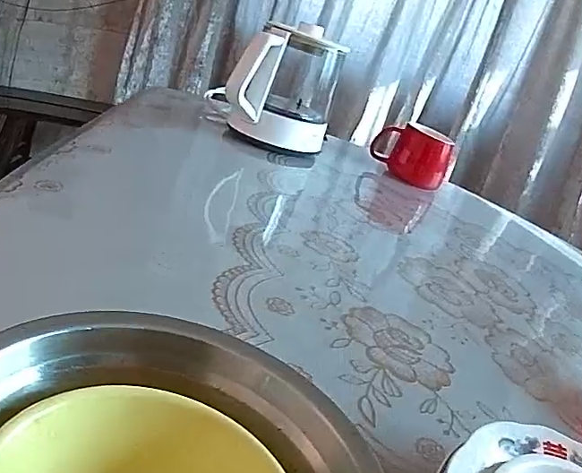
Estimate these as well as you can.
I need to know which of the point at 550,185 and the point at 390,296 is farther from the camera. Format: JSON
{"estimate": "point at 550,185"}
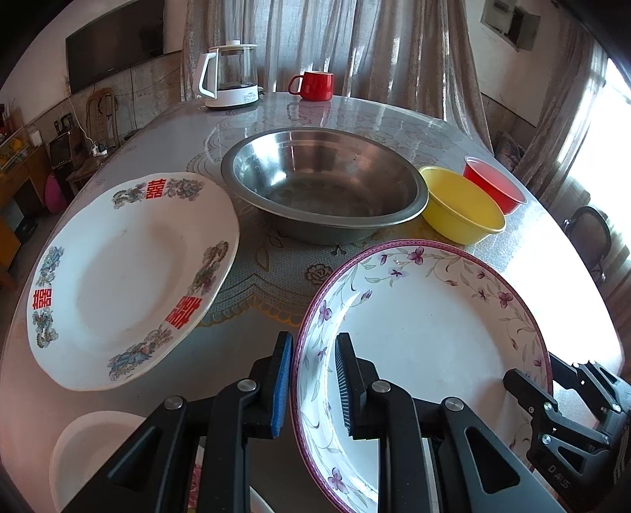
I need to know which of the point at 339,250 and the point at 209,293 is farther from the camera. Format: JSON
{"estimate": "point at 339,250"}
